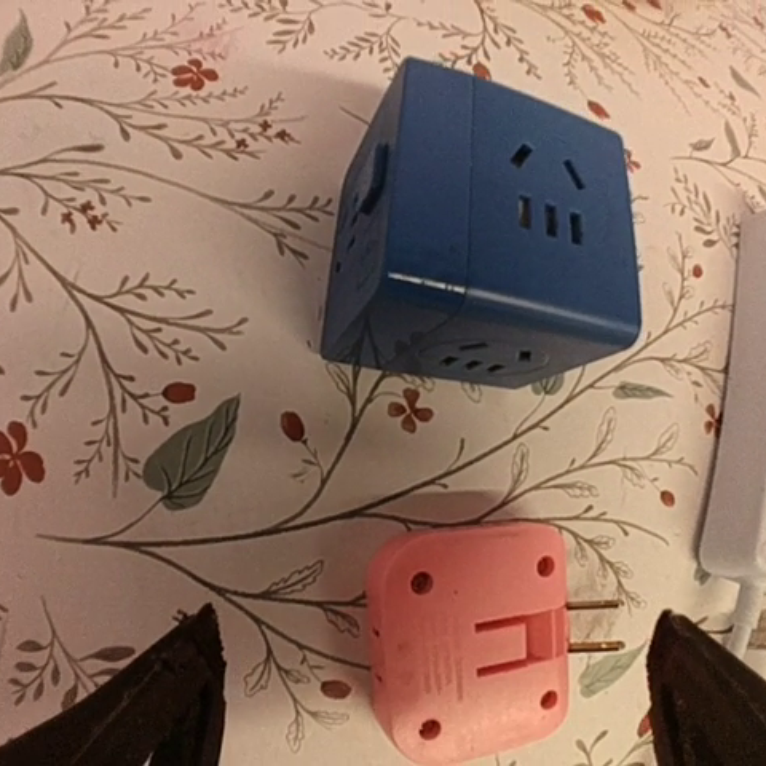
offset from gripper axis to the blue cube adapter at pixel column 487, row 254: right: 1.0 centimeters, up: 6.5 centimeters
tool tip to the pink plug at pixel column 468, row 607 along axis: 2.9 centimeters
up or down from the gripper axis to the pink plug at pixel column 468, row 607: down
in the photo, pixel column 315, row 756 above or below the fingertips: below
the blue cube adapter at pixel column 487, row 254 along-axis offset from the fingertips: 3.8 centimeters
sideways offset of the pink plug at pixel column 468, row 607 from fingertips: right: 0.8 centimeters
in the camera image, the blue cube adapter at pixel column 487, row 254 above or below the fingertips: above
